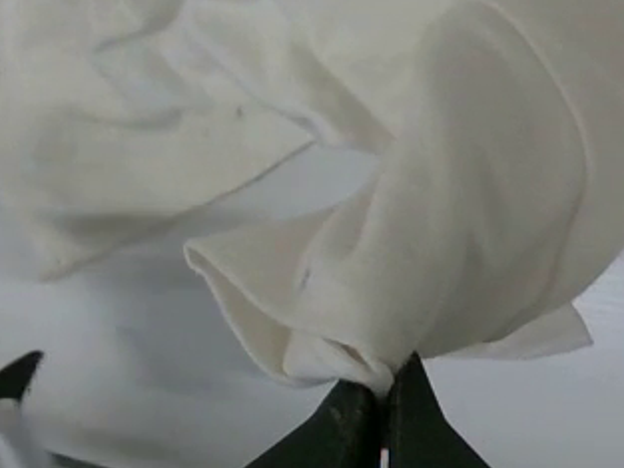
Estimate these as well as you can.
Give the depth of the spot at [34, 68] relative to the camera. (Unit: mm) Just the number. 472
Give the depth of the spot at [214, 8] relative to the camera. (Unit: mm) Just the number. 387
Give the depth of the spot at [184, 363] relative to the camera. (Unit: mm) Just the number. 502
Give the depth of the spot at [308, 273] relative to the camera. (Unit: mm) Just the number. 162
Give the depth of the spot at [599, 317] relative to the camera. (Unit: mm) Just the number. 329
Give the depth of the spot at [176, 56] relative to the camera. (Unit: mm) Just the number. 411
